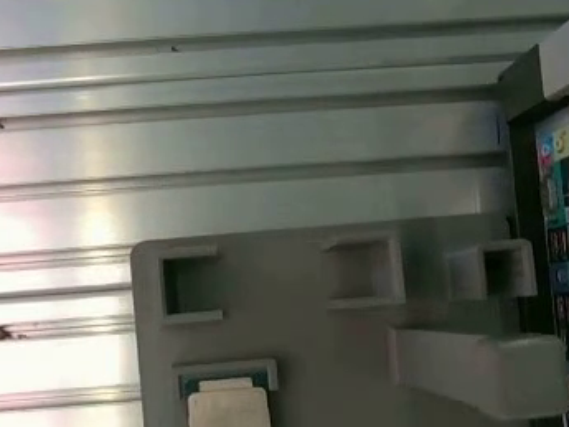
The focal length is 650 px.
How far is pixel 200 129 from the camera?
1.243 feet

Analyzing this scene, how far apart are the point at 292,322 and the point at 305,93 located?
133mm

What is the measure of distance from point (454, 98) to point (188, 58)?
6.19 inches

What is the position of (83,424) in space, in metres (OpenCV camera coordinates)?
(-0.112, 0.118, 0.347)

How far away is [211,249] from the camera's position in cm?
32.8

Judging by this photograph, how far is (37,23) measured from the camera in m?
0.374

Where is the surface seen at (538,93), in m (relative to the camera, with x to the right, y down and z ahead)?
(0.128, -0.060, 0.353)

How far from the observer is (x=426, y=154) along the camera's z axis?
395mm

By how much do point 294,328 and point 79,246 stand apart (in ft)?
0.426

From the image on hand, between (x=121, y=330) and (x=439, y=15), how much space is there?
26.2 cm

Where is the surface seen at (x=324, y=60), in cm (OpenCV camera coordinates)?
(2.2, -8.9, 39.5)

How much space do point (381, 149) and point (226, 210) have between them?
9.7cm

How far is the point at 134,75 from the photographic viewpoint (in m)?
0.379

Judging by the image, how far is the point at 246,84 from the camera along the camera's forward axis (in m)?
0.387

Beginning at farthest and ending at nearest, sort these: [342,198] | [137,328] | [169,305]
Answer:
[342,198] → [137,328] → [169,305]

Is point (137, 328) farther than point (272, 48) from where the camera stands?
No

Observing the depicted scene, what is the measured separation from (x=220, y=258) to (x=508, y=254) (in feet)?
0.507

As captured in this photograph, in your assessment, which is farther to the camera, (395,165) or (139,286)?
(395,165)

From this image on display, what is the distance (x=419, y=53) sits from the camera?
40.4 centimetres

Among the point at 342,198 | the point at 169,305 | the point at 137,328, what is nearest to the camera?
the point at 169,305

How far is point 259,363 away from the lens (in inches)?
13.65

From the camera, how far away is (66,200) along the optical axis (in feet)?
1.190

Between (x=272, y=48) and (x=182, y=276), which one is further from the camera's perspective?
(x=272, y=48)
